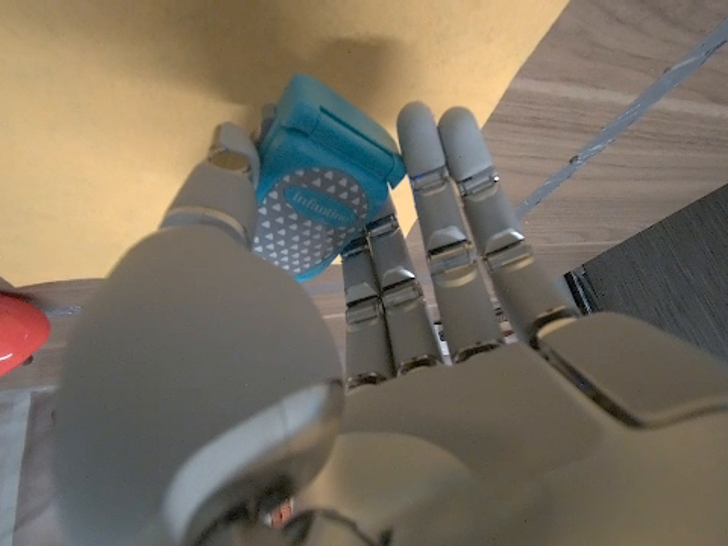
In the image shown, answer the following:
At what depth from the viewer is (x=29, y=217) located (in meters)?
0.190

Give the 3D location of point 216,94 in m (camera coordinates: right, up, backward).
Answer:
(-0.067, 0.074, -0.154)

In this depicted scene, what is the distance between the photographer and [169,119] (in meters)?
0.159

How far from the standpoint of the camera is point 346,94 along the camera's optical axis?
0.552 ft

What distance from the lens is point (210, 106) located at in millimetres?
158

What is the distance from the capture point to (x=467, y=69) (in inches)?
6.76

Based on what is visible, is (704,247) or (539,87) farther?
(704,247)

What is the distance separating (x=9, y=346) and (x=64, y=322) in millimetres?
72

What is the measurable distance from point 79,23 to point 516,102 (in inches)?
8.01

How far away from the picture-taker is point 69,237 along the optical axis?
0.211 meters

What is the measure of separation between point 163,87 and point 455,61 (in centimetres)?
13.4

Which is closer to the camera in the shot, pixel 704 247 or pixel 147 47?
pixel 147 47

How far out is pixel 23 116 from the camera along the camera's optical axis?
143 millimetres

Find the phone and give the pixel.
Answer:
[320, 178]

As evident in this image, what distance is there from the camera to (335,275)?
1.138 ft

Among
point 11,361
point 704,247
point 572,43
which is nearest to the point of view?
point 572,43

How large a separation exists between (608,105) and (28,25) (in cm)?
28.6

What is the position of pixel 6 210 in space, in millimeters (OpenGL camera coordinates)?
(-199, 32, -183)
